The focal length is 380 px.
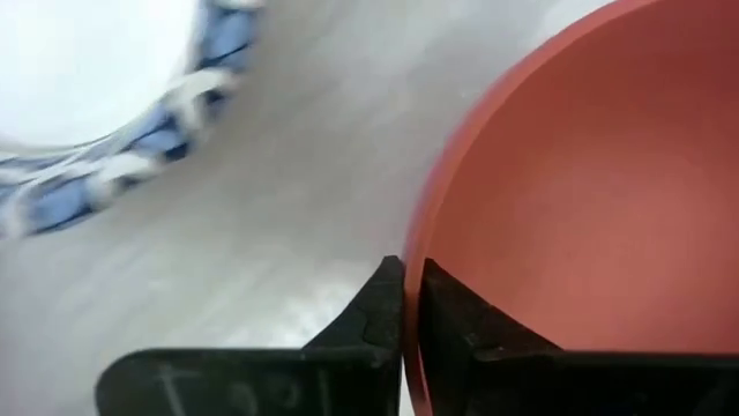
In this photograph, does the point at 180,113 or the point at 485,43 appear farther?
the point at 485,43

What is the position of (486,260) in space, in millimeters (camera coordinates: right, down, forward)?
(39, 17, 124)

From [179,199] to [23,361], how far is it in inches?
4.19

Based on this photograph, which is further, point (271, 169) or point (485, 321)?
point (271, 169)

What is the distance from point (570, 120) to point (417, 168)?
0.216 feet

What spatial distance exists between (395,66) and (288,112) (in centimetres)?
5.0

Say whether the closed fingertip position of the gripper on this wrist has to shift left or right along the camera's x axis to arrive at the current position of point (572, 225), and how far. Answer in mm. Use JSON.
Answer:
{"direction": "right", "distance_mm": 60}

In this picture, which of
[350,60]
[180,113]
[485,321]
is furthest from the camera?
[350,60]

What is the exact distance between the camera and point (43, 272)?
164 millimetres

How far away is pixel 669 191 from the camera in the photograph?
130 millimetres

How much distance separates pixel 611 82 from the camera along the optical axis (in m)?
0.113

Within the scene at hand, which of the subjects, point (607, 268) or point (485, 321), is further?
point (607, 268)

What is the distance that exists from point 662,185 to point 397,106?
0.102 metres

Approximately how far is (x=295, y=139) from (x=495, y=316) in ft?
0.388

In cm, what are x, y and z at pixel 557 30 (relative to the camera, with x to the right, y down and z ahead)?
(8.1, -7.7, 16.1)

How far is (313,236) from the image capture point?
16.9cm

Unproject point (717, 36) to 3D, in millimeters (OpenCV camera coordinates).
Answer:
(101, -50, 107)

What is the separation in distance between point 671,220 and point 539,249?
50mm

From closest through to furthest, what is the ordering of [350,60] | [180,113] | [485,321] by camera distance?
[485,321], [180,113], [350,60]

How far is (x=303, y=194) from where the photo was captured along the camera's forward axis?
6.52 inches

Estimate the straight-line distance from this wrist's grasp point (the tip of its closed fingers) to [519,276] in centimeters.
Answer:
4.5

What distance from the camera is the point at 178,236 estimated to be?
165 mm

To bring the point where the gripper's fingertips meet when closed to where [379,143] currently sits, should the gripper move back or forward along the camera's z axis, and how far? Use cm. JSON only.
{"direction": "forward", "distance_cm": 5.5}

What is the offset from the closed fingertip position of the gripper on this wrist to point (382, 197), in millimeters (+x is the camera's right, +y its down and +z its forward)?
(-5, -24, 59)

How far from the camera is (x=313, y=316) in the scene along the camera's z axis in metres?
0.176

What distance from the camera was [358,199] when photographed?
0.550ft

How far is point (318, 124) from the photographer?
0.528 feet
